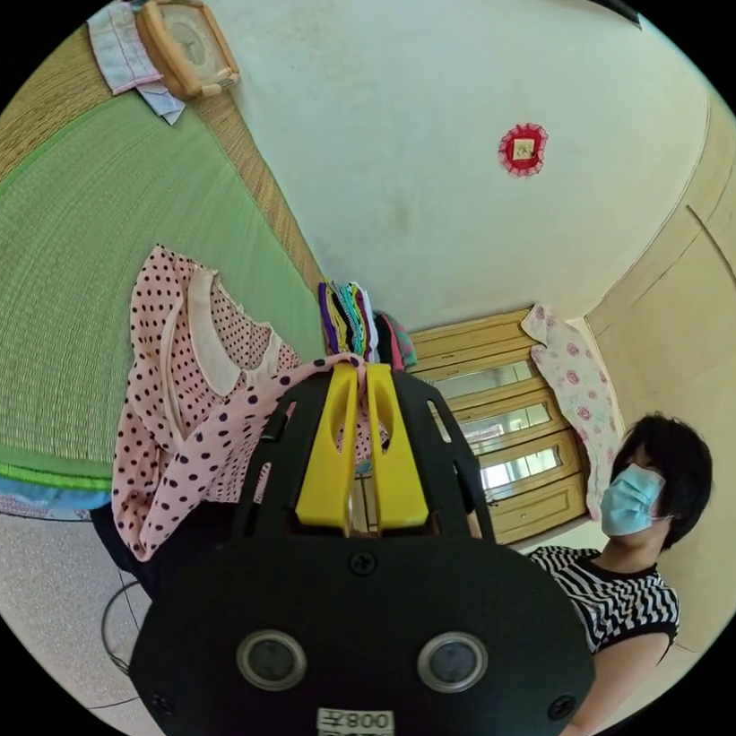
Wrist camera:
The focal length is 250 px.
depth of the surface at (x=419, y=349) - 8.3 ft
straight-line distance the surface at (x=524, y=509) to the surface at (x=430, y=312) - 6.9 ft
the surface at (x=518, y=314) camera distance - 8.0 ft
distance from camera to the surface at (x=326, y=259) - 5.0 ft
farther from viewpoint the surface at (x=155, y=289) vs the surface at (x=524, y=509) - the surface at (x=524, y=509)
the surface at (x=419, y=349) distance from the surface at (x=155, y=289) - 7.8 ft
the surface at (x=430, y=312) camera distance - 7.7 ft
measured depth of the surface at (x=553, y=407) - 6.9 ft
